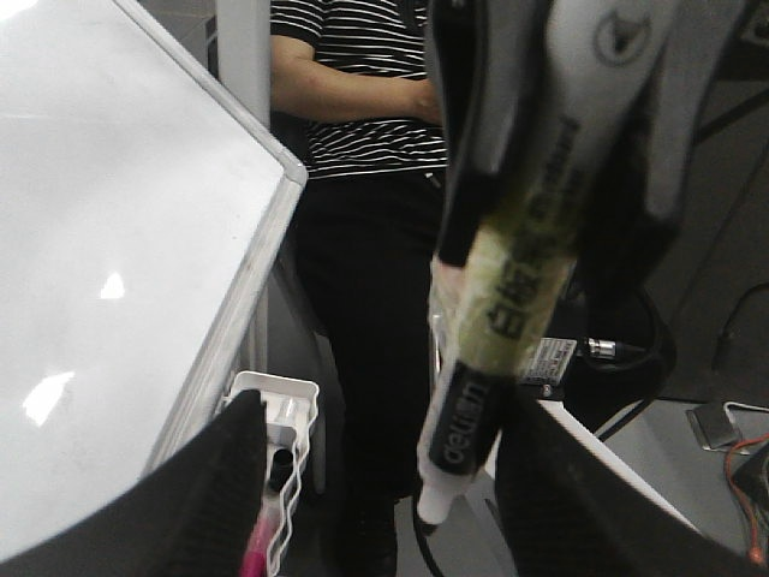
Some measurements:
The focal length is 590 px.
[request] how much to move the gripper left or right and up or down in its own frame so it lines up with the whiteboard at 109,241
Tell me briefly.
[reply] Go 13.7cm to the left and 2.3cm down.
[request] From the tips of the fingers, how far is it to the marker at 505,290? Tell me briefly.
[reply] 4.4cm away.
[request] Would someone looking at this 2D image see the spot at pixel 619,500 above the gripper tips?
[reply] No.
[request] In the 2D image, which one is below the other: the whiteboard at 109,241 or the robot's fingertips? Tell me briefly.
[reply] The robot's fingertips appear below the whiteboard at 109,241 in the 2D image.
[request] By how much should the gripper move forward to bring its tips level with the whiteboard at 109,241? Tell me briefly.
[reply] Around 19.2cm to go.
